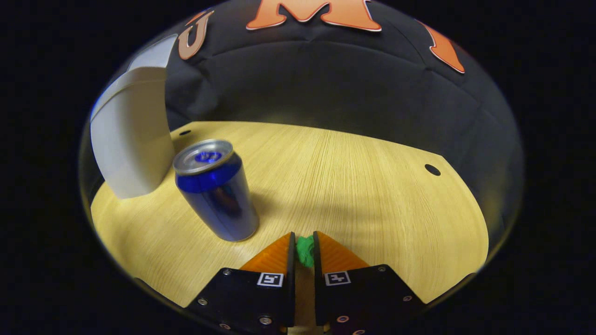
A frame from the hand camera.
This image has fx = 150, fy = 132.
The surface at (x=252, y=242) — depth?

Maybe 14.4 cm.

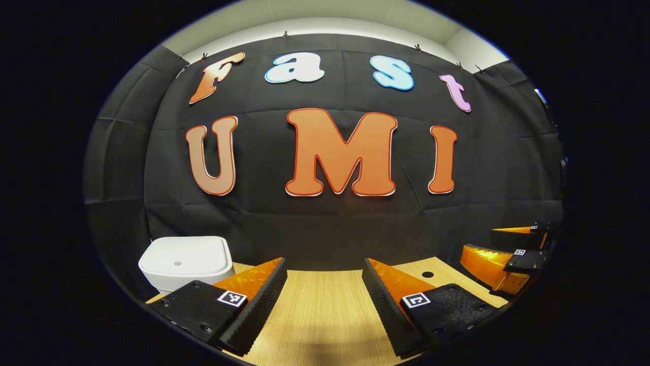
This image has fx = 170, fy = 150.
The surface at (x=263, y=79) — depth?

Maybe 48.4 cm.

